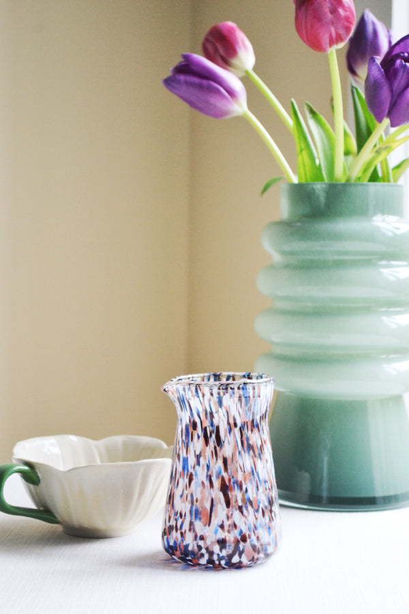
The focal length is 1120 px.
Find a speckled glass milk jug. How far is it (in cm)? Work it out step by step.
Location: (222, 471)
Opposite edges: (221, 567), (222, 373)
Apparent size = √((222 − 221)² + (567 − 373)²) = 194 px
True size ≈ 11.2 cm
Distance from the camera = focal length × true size ÷ apparent size = 1120 × 11.2 ÷ 194 = 64.7 cm
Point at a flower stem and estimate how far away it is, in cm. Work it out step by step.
Location: (337, 114)
Opposite edges: (333, 49), (340, 180)
Apparent size = √((340 − 333)² + (180 − 49)²) = 131 px
True size ≈ 9.3 cm
Distance from the camera = focal length × true size ÷ apparent size = 1120 × 9.3 ÷ 131 = 79.5 cm
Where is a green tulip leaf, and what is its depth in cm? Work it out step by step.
Location: (363, 126)
Opposite edges: (354, 85), (373, 181)
Apparent size = √((373 − 354)² + (181 − 85)²) = 98 px
True size ≈ 7.3 cm
Distance from the camera = focal length × true size ÷ apparent size = 1120 × 7.3 ÷ 98 = 83.4 cm
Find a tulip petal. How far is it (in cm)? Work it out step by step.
Location: (202, 95)
Opposite edges: (166, 77), (241, 114)
Apparent size = √((241 − 166)² + (114 − 77)²) = 84 px
True size ≈ 5.6 cm
Distance from the camera = focal length × true size ÷ apparent size = 1120 × 5.6 ÷ 84 = 74.7 cm
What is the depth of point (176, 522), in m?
0.650
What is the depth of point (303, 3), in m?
0.761
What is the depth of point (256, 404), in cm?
65.4
